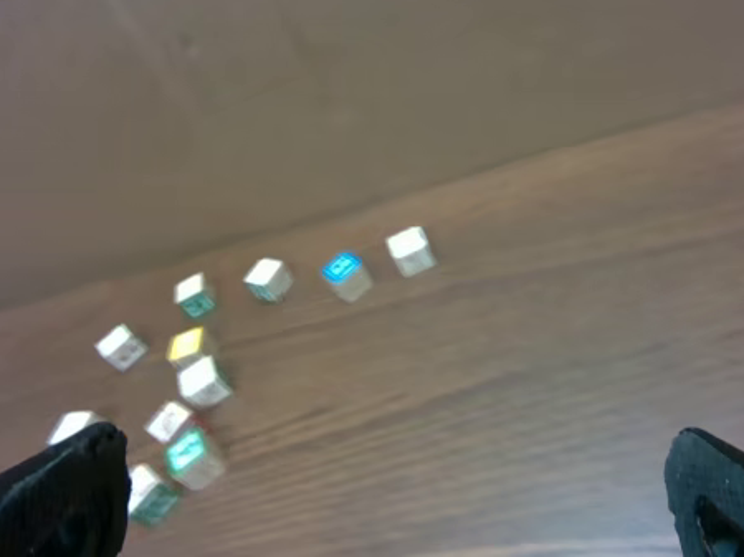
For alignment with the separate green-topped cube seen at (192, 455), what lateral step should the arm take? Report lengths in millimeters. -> Left by 169 mm
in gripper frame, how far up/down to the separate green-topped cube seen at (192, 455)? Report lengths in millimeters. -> Down by 237 mm
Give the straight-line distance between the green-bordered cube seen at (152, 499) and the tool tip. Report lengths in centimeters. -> 39.7 cm
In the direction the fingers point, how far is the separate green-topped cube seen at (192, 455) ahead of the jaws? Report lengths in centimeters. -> 23.6 cm
